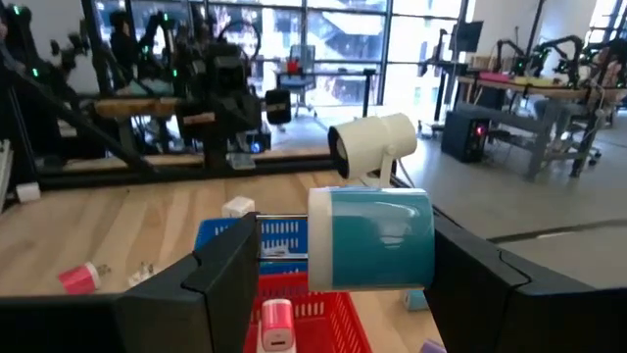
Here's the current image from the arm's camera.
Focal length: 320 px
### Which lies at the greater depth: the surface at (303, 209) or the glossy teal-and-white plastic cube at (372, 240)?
The surface at (303, 209) is deeper.

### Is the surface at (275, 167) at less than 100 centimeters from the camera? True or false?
True.

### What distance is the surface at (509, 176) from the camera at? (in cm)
Maybe 292.7 centimeters.

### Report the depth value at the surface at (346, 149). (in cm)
I'd say 58.7 centimeters.

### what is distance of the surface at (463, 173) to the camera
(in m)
Its depth is about 2.974 meters.

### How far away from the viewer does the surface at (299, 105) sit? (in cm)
Approximately 425.8 centimeters.

